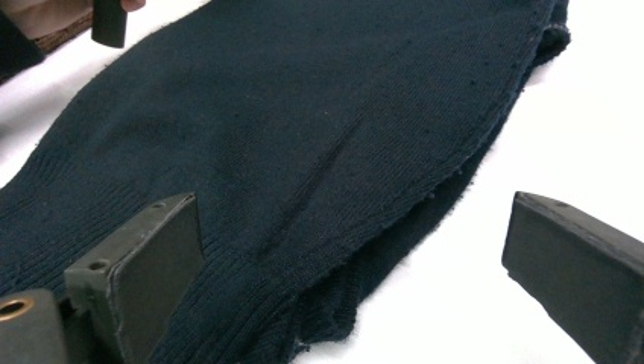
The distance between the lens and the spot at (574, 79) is 17.3cm.
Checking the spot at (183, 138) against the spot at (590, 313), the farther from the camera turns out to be the spot at (183, 138).
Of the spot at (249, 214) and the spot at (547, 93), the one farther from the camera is the spot at (547, 93).
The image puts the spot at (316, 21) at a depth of 22.4cm.
